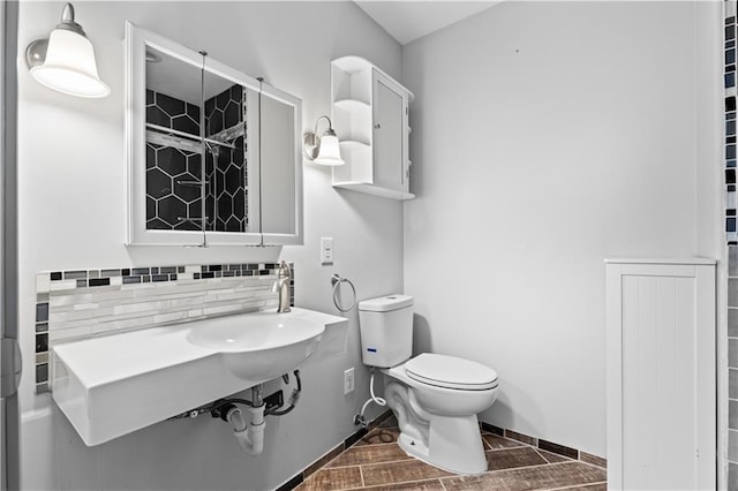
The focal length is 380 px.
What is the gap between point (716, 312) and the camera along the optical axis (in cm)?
135

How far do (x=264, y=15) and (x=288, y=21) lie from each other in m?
0.14

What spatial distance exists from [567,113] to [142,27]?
1.85m

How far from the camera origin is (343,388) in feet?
6.47

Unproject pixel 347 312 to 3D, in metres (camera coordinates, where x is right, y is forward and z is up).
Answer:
(-0.11, 2.00, -0.35)

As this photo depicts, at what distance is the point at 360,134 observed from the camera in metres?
1.99

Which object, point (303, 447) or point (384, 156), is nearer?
point (303, 447)

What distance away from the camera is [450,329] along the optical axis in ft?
7.54

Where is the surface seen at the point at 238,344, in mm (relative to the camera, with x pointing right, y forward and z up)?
(-432, 1263, -325)

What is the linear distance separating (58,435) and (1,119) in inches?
34.6

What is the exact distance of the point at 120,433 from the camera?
781 millimetres

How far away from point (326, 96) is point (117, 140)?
1024mm

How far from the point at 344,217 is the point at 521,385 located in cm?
130

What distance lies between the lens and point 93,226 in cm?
110

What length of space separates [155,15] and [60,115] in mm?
474

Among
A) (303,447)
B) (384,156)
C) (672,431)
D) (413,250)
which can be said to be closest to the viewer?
(672,431)

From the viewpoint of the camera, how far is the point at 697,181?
1.60 meters

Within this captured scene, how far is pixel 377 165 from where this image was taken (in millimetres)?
1997

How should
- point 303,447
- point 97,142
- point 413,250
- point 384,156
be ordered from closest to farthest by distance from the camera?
point 97,142, point 303,447, point 384,156, point 413,250

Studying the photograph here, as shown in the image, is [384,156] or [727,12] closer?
[727,12]

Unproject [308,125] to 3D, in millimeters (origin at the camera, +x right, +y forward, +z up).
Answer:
(-283, 1792, 564)

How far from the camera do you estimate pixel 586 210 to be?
1.87 m
